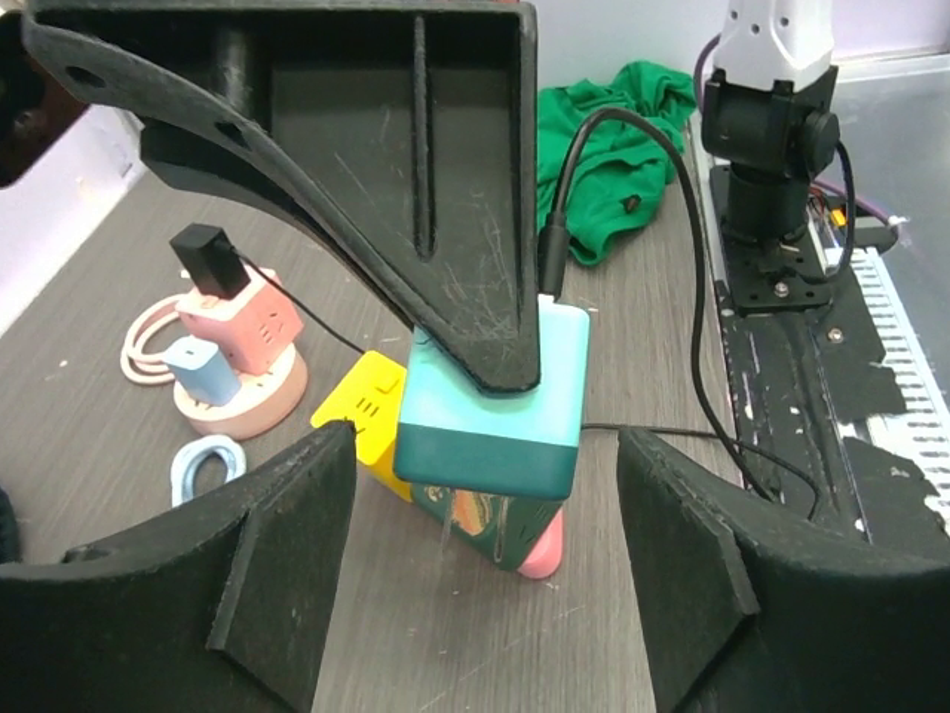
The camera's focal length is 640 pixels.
Counting objects from the left edge of the photo, would the teal charger be counted before the black adapter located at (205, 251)? no
Would the black adapter need a longer hook than the teal charger to pull it in to the camera? yes
Which way in the image should the black adapter be dragged so it ends up nearer the teal charger, right or left? right
